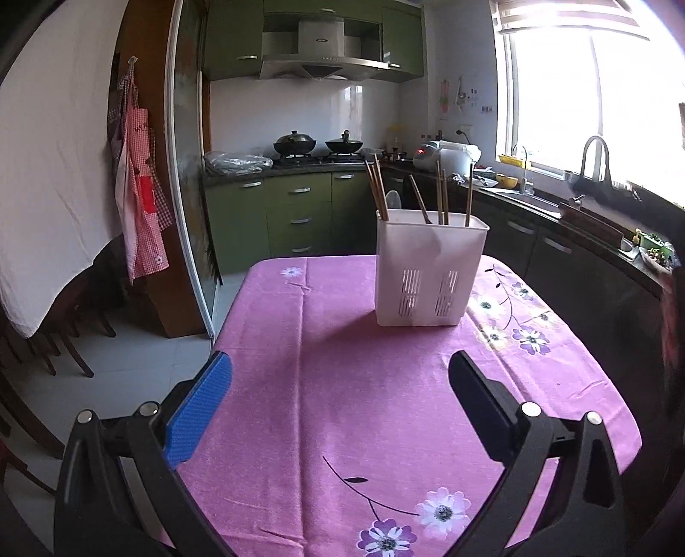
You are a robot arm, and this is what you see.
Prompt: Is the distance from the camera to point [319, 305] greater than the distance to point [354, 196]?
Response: no

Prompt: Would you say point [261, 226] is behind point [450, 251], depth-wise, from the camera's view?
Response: yes

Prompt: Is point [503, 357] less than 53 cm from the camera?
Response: yes

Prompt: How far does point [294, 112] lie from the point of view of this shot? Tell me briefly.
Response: The depth is 186.7 cm.

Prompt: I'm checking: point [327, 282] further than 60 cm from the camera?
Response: no

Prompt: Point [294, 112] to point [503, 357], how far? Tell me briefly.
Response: Around 226.1 cm, point to point.

